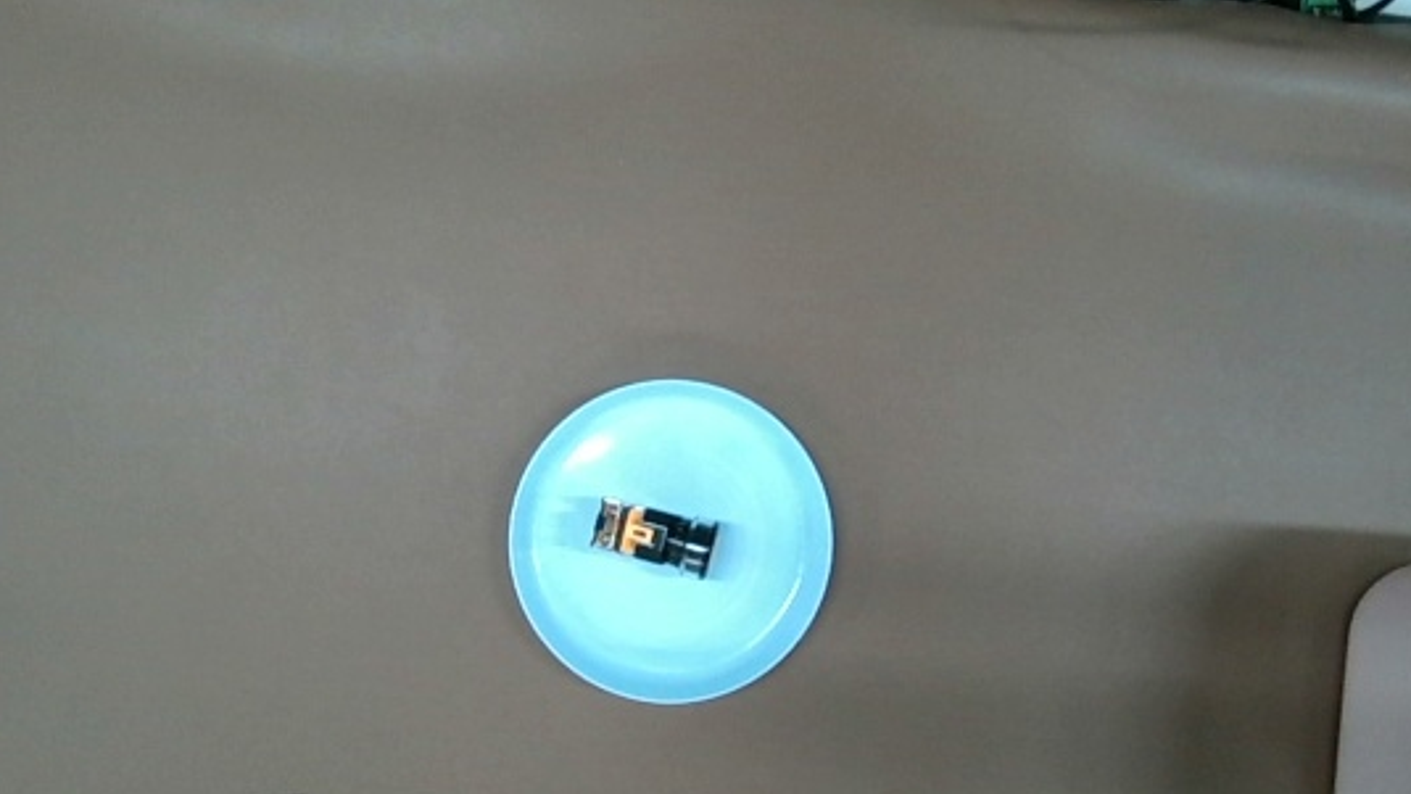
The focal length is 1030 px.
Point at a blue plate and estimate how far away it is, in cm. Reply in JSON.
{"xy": [658, 634], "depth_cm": 60.2}
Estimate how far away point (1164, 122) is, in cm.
61.0
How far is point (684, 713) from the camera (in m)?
0.607
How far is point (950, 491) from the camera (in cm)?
60.8
